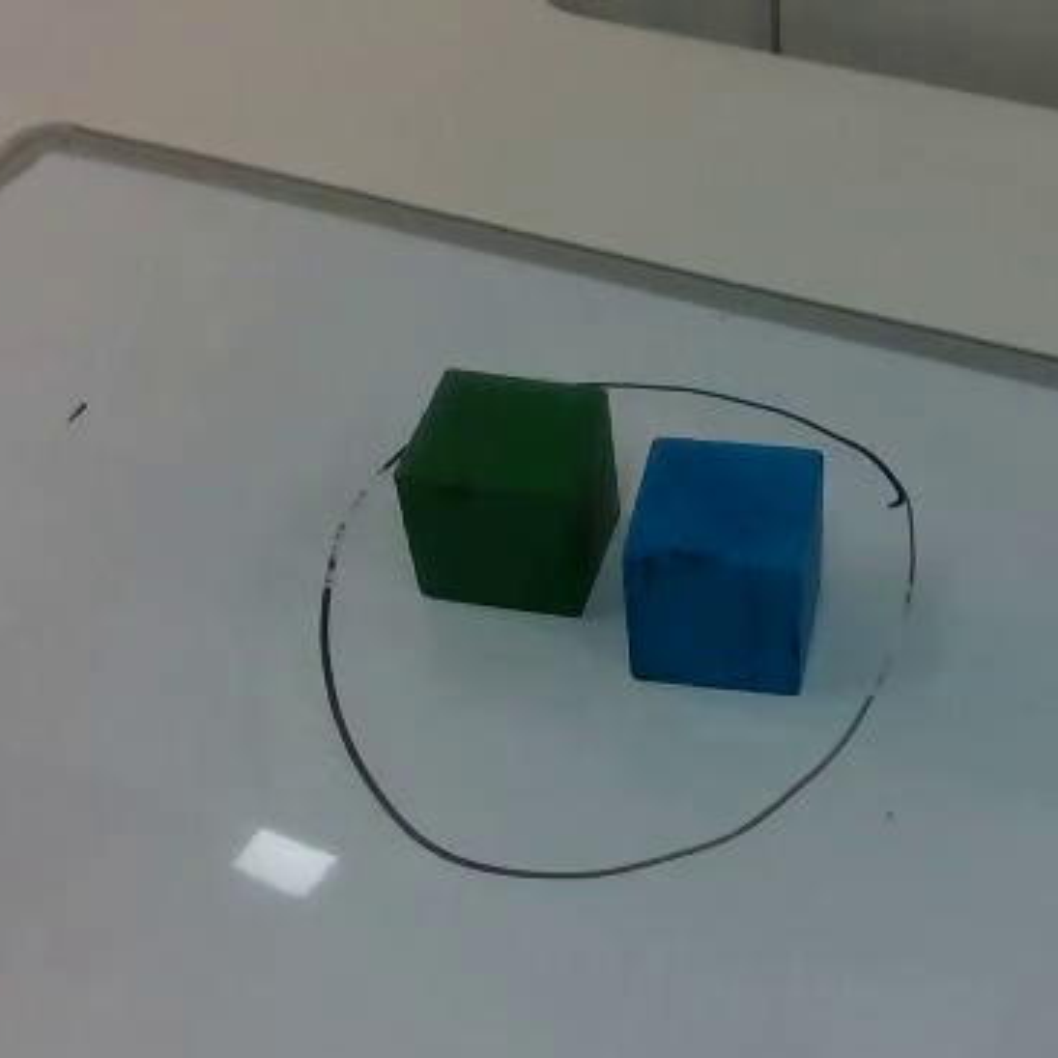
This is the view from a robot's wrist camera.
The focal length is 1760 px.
### how wide would u say the solid blue cube at pixel <723, 549> is
5.3 cm, roughly.

### Next, the distance between the solid blue cube at pixel <723, 549> and the green cube at pixel <511, 456>.
I'd say 7.3 cm.

### Say the depth of the green cube at pixel <511, 456>.
Roughly 49.6 cm from the viewpoint.

